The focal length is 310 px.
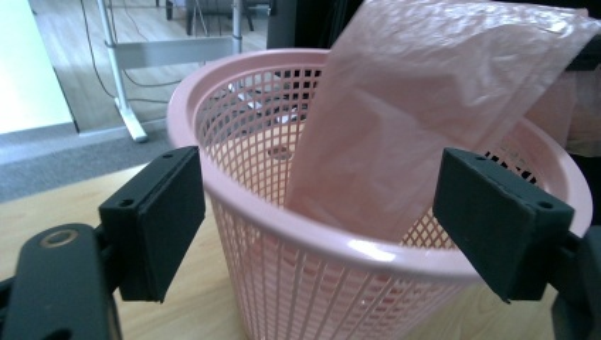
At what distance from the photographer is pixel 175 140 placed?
0.16 meters

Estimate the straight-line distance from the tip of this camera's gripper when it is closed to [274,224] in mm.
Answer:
40

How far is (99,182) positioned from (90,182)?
14 millimetres

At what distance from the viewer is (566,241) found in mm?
67

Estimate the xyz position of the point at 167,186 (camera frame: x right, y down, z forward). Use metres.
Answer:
(-0.033, 0.004, 0.077)

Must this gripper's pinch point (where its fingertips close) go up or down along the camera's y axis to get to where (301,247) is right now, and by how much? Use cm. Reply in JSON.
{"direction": "down", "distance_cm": 3.7}

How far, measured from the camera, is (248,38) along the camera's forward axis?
3.12 m

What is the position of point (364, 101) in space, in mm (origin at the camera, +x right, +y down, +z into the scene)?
(50, -53, 237)

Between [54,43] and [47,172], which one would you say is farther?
[54,43]

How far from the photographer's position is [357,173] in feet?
0.83

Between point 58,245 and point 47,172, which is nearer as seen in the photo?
point 58,245

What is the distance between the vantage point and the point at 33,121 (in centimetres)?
144.5

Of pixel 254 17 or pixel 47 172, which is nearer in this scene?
pixel 47 172

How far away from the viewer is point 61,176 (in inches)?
52.91

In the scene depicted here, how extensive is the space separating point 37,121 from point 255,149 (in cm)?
167.0

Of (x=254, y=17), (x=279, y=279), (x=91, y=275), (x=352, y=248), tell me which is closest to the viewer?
(x=91, y=275)

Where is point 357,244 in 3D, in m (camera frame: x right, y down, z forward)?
(0.024, 0.031, 0.126)

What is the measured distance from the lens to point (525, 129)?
0.23 metres

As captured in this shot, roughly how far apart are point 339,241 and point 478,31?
179mm

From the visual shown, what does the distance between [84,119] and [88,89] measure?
14.86 inches

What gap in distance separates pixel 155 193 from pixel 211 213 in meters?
0.41

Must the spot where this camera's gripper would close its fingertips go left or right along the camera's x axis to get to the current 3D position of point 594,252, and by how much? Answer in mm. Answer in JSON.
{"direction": "right", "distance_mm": 51}

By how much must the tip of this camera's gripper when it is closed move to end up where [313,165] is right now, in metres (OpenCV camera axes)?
(0.007, 0.000, 0.164)

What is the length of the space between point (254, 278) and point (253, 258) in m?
0.02

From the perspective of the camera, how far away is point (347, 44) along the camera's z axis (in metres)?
0.24

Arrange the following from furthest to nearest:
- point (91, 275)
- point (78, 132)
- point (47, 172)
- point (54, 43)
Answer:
point (54, 43) > point (78, 132) > point (47, 172) > point (91, 275)

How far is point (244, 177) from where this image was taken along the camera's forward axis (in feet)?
1.05
